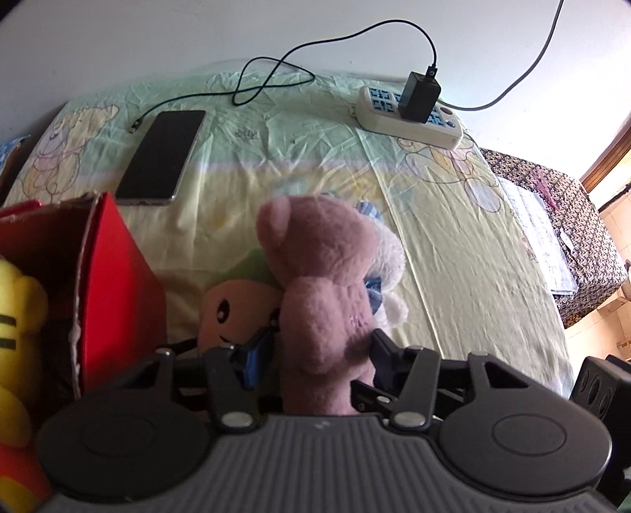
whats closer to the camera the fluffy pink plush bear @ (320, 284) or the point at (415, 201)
the fluffy pink plush bear @ (320, 284)
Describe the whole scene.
A table with a pale green and yellow printed cloth stands against a white wall, holding a dark-screened phone, a charging cable and a white power strip with a black adapter plugged in. In front, a black gripper surrounds a pink plush toy, with a white plush toy and a round-faced toy right beside it. A red open box with a yellow toy is on the left, and a surface with a dark patterned cover is in the background on the right.
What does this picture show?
A black gripper is around a pink plush toy on a table covered with a pale printed cloth, with other toys, a red box, a phone and a power strip nearby.
